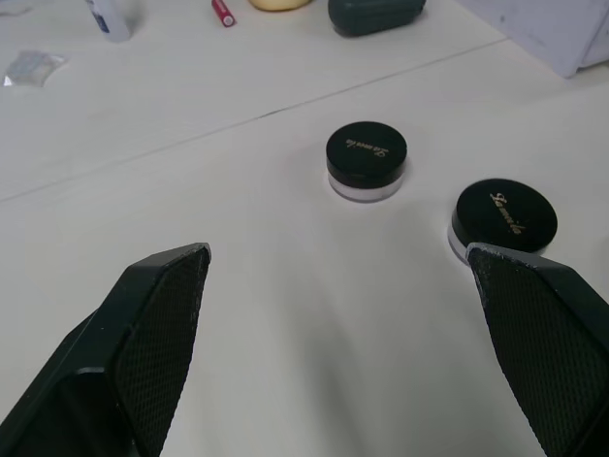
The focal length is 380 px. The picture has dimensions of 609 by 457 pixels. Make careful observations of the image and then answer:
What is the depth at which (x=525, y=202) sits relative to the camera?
0.696ft

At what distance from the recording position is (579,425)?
62mm

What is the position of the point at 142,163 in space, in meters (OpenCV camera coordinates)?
(-0.136, -0.054, 0.319)

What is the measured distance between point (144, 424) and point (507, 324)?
0.245ft

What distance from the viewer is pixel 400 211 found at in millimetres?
250

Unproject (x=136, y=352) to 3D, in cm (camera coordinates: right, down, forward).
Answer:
(-2.7, 2.0, 6.1)

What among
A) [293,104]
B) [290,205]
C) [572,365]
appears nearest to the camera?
[572,365]

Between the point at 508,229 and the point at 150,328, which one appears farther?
the point at 508,229

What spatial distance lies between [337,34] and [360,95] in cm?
10.9

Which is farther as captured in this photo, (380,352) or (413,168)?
(413,168)

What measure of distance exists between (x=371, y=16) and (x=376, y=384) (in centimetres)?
32.6

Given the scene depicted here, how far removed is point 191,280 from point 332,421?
0.416ft

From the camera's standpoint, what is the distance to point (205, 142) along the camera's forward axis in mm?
322

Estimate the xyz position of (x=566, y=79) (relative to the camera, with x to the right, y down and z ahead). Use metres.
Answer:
(0.212, -0.121, 0.305)

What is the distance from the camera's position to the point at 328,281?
224mm

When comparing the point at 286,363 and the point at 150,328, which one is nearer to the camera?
the point at 150,328

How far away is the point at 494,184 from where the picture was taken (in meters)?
0.221

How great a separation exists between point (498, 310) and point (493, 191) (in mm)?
151

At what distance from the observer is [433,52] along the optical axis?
35.5 cm

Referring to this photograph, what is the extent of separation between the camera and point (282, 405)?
0.610 ft

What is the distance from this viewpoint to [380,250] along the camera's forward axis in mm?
233

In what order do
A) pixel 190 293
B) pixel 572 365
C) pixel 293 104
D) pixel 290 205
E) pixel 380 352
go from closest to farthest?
pixel 572 365, pixel 190 293, pixel 380 352, pixel 290 205, pixel 293 104
